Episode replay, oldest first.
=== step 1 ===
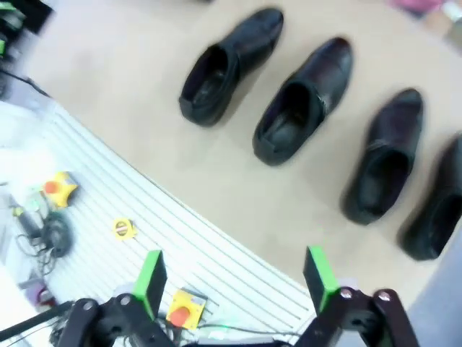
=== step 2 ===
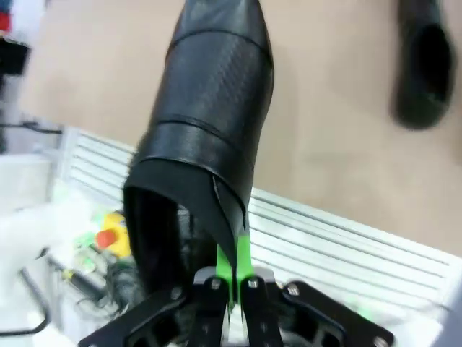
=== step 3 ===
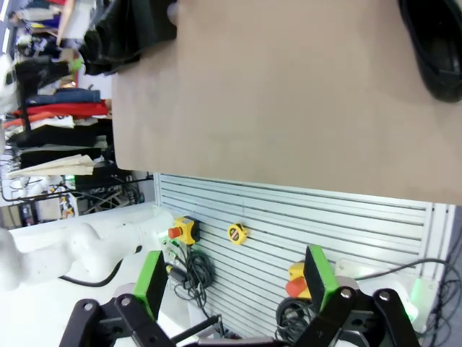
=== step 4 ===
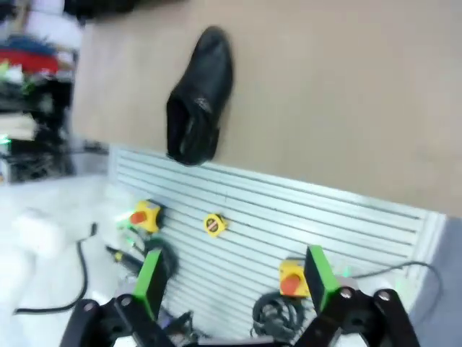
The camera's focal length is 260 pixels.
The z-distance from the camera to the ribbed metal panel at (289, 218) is 607 millimeters.
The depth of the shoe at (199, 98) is 443 millimeters.
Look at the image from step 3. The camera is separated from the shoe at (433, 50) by 199 millimeters.
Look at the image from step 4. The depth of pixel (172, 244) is 816 millimeters.
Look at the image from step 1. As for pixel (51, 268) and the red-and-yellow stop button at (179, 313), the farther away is pixel (51, 268).
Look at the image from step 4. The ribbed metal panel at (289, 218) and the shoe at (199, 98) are 346 millimeters apart.
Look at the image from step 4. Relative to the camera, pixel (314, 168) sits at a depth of 432 millimeters.
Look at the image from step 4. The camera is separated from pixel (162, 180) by 801 millimeters.
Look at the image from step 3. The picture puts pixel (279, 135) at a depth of 456 millimeters.
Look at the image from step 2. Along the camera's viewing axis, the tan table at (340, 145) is 327 millimeters out.
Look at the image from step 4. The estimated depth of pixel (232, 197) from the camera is 681 millimeters.
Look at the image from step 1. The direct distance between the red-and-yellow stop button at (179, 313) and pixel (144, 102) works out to 452 millimeters.
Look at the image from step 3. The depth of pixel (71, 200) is 2547 millimeters.
